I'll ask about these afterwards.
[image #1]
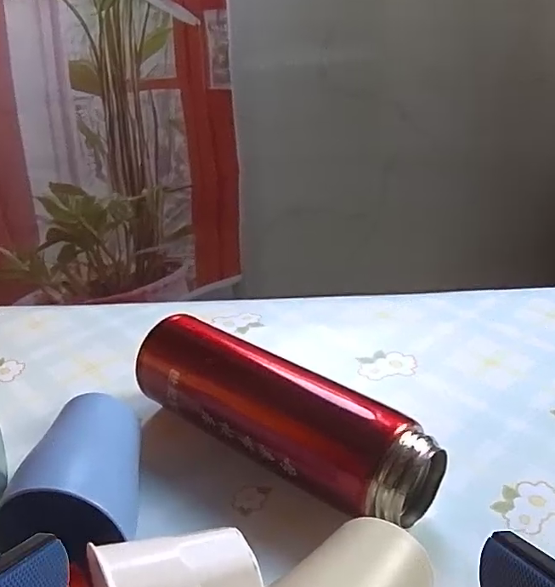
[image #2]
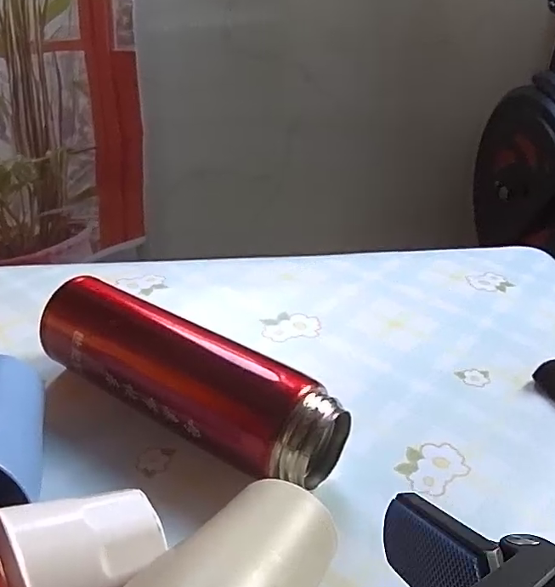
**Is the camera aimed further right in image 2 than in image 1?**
yes

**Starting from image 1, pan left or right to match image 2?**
right

